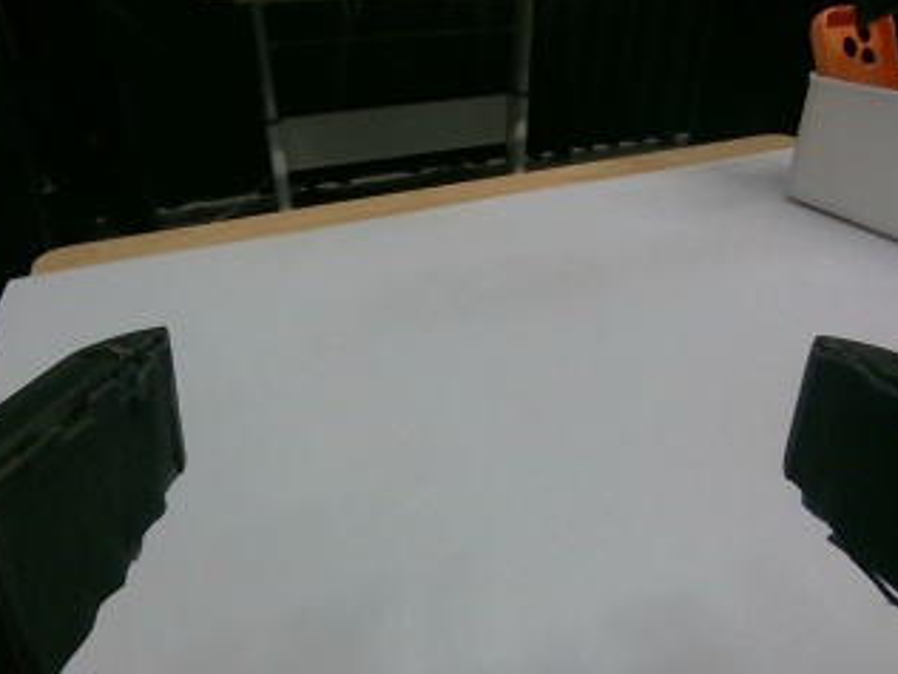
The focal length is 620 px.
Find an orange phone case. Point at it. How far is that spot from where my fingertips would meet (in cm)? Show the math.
Where the fingertips would meet: at (478, 374), depth ≈ 11.4 cm
Orange phone case: at (853, 52), depth ≈ 46.9 cm
Ahead = object depth − fingertip depth = 46.9 − 11.4 = 35.5 cm
Right of the fingertips ≈ 31.8 cm
Down from the fingertips ≈ -22.3 cm
Total distance = √(ahead² + right² + down²) = √(35.5² + 31.8² + (-22.3)²) = 52.6 cm
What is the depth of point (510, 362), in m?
0.316
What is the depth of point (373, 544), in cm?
22.4
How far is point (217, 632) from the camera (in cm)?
19.6
